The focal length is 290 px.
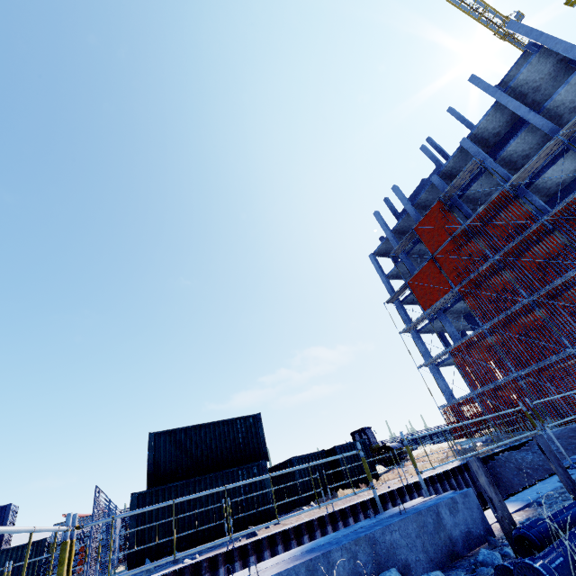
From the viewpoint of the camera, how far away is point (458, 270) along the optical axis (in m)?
25.7

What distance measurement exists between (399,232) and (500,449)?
25.9m

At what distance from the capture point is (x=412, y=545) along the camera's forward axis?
3.13 metres

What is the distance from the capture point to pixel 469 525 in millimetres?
3492

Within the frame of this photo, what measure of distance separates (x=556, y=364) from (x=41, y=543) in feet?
122

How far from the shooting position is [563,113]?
22.9 m

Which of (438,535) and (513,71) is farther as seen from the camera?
(513,71)

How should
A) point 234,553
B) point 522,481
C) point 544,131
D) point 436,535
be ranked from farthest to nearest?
1. point 544,131
2. point 522,481
3. point 234,553
4. point 436,535

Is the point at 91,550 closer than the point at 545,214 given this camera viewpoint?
Yes

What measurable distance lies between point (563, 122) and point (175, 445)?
36947 millimetres

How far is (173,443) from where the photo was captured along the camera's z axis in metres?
15.0

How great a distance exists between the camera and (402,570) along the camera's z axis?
2.96 meters

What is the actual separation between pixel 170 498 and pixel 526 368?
2414 centimetres

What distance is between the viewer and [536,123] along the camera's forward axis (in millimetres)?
22281

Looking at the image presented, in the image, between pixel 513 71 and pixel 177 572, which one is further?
pixel 513 71

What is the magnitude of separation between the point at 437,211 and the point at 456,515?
2896 cm

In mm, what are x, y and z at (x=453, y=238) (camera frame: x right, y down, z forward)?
(15035, -4465, 26219)

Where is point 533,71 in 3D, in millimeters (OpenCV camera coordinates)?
(20198, -17826, 23719)

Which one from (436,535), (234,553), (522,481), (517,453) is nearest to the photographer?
(436,535)

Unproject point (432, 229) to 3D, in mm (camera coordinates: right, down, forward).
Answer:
(14130, -5678, 28172)

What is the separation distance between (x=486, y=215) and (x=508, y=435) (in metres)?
16.8

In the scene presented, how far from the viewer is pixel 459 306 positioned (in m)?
28.8

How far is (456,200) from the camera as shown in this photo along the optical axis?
92.0ft
